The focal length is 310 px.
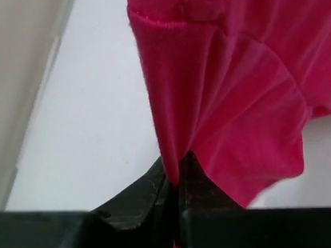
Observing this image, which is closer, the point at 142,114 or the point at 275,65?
the point at 275,65

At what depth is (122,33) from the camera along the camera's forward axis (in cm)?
49.8

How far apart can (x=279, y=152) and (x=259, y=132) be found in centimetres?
3.8

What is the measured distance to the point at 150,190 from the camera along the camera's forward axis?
94mm

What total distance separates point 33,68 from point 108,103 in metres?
0.178

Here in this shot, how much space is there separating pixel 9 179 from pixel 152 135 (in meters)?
0.275

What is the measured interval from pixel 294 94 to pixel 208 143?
85 mm

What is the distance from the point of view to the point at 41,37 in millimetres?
566

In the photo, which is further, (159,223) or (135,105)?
(135,105)

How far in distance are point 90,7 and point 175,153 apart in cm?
49.4

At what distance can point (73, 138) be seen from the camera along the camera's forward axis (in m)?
0.498

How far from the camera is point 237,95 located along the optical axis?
15.1 cm

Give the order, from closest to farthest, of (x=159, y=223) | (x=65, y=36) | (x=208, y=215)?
(x=208, y=215), (x=159, y=223), (x=65, y=36)

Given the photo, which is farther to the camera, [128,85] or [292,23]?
[128,85]

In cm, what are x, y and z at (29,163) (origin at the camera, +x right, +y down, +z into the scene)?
(-22.0, 6.4, 52.7)

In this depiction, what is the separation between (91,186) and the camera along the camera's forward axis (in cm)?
46.4

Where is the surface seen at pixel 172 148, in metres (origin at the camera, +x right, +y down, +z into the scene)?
(0.003, 0.008, 0.108)

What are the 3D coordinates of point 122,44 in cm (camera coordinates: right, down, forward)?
(-6.7, -12.4, 49.4)

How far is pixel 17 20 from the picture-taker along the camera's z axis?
0.522 m

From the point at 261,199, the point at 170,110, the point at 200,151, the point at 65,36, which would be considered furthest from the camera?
the point at 65,36

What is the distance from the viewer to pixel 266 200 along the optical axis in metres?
0.353

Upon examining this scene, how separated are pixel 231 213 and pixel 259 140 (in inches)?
6.77

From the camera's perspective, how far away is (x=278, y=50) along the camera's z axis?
15.9cm
